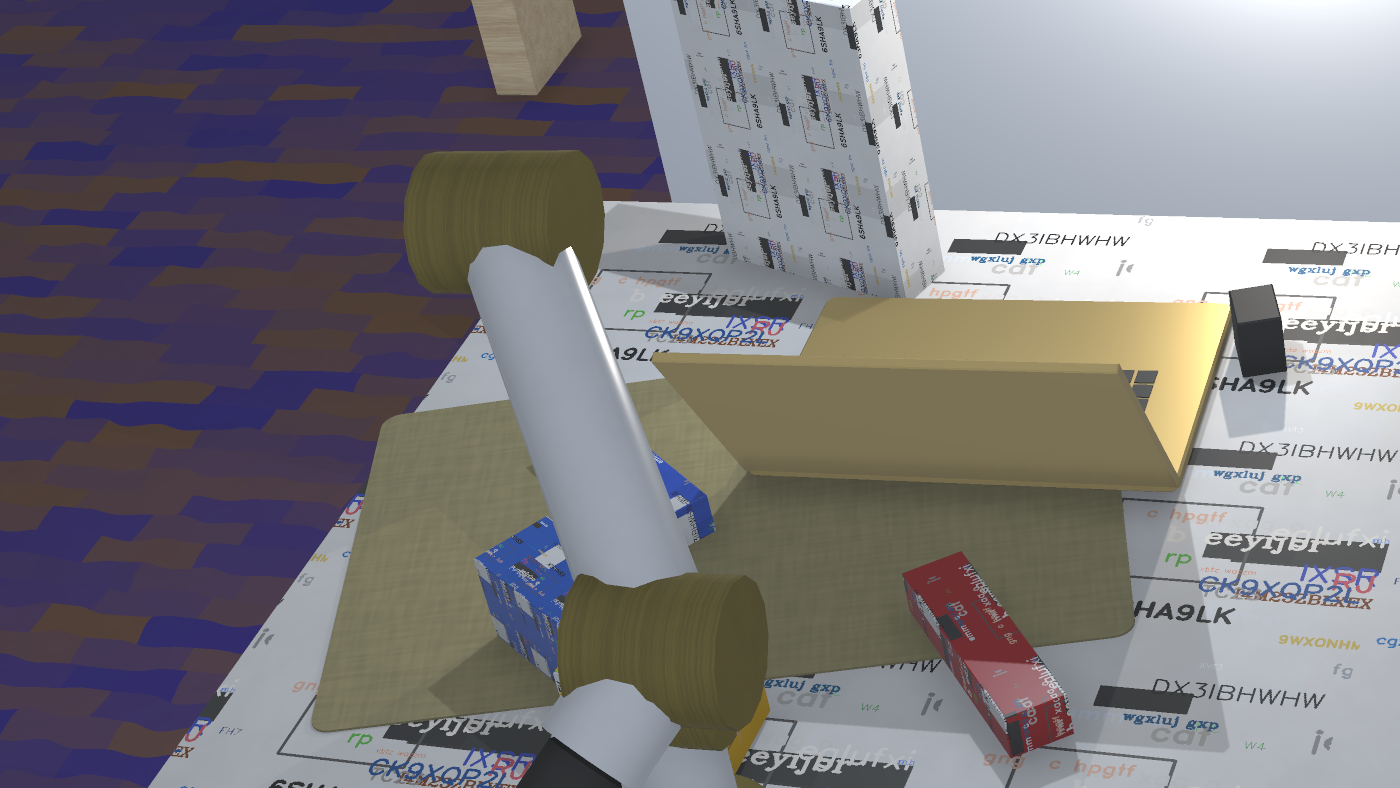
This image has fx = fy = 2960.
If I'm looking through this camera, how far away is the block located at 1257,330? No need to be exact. Approximately 8 ft
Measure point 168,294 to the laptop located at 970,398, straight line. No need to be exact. Approximately 7 ft
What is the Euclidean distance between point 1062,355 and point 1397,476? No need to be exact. Approximately 1 ft
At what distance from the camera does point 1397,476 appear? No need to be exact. Approximately 7 ft
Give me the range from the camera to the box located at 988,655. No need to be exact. Approximately 7 ft
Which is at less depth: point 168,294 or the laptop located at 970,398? The laptop located at 970,398
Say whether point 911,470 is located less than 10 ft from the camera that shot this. Yes
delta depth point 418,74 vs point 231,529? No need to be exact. Approximately 3 ft
